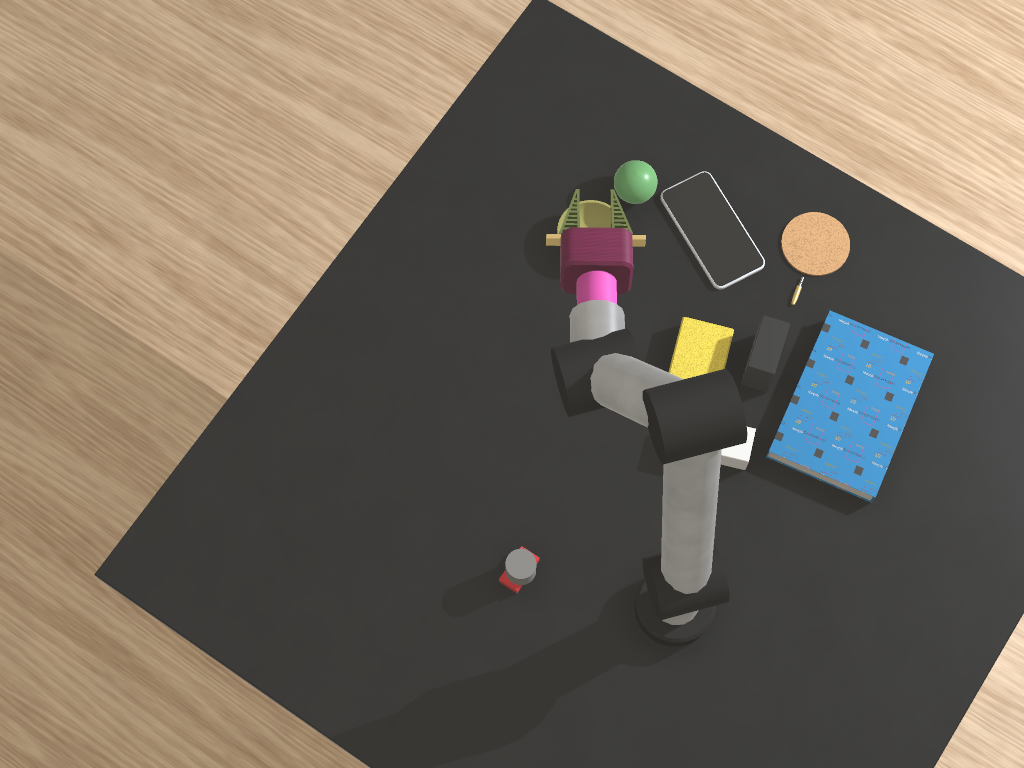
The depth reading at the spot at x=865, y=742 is 1.99 meters.
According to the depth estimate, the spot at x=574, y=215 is 1.80 meters from the camera.
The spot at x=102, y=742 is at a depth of 2.72 meters.
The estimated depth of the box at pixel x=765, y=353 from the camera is 2.08 meters.
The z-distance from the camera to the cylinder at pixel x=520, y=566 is 2.01 meters.
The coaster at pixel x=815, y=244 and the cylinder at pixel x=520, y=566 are 0.58 meters apart.
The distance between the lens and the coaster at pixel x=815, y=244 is 2.19 meters.
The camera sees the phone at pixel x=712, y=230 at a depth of 2.20 meters.
